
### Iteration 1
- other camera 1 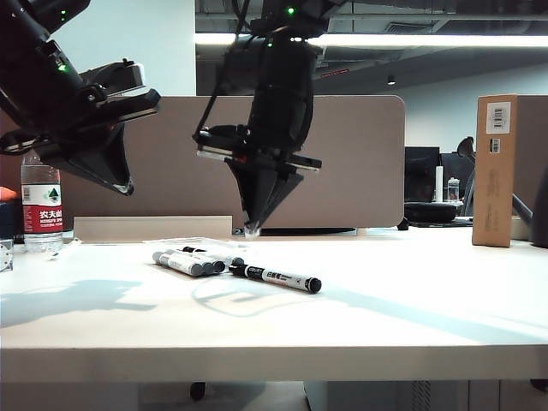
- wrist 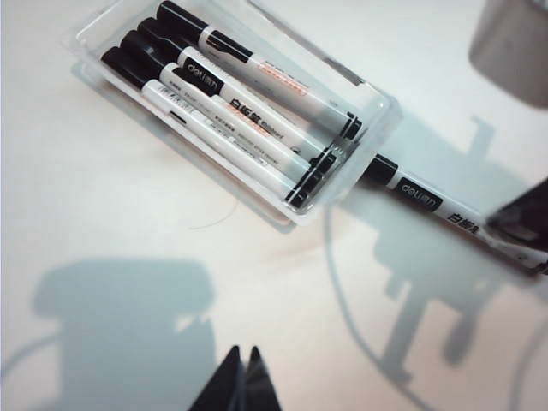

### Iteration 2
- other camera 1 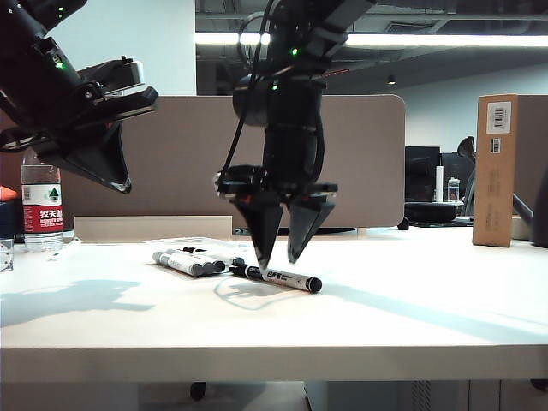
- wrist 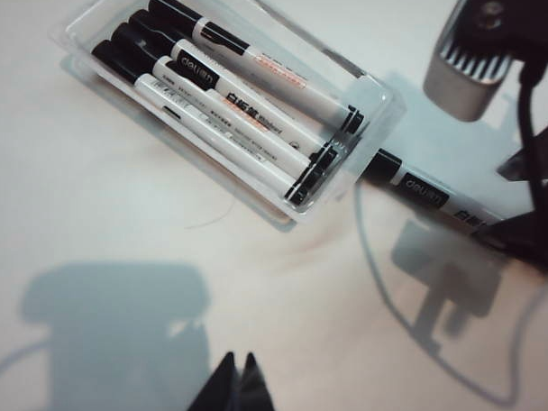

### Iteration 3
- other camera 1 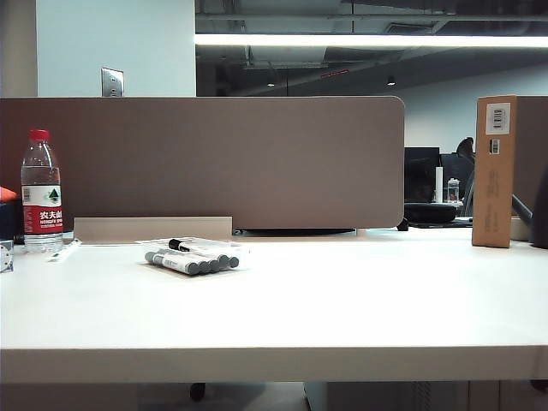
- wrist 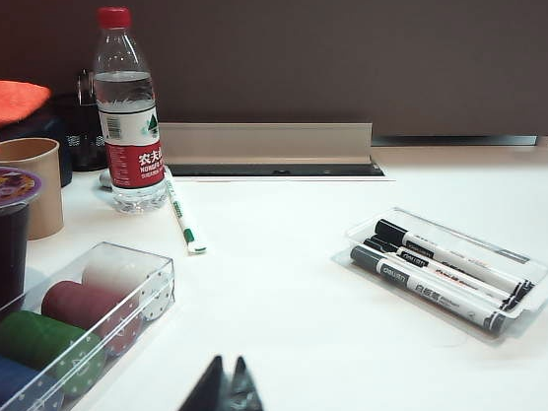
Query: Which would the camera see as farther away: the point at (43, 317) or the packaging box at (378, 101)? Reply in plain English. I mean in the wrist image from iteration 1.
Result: As for the point at (43, 317) and the packaging box at (378, 101), the farther away is the packaging box at (378, 101).
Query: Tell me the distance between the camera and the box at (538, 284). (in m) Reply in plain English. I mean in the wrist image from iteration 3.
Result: The range from the camera to the box at (538, 284) is 0.367m.
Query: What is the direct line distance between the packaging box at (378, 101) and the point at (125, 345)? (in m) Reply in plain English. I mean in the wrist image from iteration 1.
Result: The real-world distance between the packaging box at (378, 101) and the point at (125, 345) is approximately 0.211m.
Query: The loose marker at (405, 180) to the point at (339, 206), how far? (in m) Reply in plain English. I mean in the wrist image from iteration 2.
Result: Taking depth into account, the loose marker at (405, 180) and the point at (339, 206) are 0.041m apart.
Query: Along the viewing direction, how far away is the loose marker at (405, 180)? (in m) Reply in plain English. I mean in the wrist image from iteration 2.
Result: Measured from the camera, the loose marker at (405, 180) is 0.237m away.
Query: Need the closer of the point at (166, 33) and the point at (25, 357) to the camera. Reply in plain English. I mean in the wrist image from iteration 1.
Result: From the camera's viewpoint, the closer of the point at (166, 33) and the point at (25, 357) is the point at (25, 357).
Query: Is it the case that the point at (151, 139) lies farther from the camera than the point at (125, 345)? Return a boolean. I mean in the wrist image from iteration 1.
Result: True
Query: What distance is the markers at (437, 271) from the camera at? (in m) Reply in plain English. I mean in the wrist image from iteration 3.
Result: The camera depth at the markers at (437, 271) is 0.400m.
